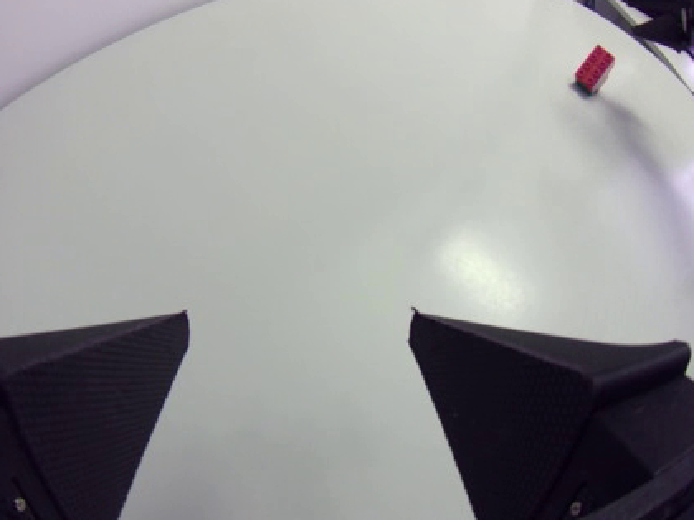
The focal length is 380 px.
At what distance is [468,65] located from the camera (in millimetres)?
381

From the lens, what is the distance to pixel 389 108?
0.328m

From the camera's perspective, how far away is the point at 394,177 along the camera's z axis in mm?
291

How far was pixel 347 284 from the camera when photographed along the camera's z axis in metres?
0.247

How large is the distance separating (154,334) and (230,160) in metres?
0.226

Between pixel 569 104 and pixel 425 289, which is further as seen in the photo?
pixel 569 104

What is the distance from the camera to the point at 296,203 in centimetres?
27.1

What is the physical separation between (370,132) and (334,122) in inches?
1.30

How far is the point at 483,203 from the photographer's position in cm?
28.9

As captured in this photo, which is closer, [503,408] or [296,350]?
[503,408]

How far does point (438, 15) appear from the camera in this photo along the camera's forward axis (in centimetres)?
43.5

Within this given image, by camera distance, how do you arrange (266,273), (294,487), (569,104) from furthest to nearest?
(569,104), (266,273), (294,487)

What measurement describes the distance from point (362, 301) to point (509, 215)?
0.476 feet

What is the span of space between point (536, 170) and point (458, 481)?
0.268m

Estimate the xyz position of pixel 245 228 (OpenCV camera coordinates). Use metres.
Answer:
(-0.072, -0.022, 0.258)

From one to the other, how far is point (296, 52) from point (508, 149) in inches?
9.55

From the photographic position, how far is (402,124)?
0.320 meters

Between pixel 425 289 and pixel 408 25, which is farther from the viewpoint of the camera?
pixel 408 25

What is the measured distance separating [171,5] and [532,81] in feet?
1.610

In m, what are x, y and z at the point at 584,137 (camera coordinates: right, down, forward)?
(0.276, -0.128, 0.350)

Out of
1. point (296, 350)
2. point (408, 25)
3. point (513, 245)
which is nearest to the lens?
point (296, 350)

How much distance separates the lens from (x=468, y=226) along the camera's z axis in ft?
0.909

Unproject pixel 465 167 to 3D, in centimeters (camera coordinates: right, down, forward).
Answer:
(10.3, -7.7, 30.5)
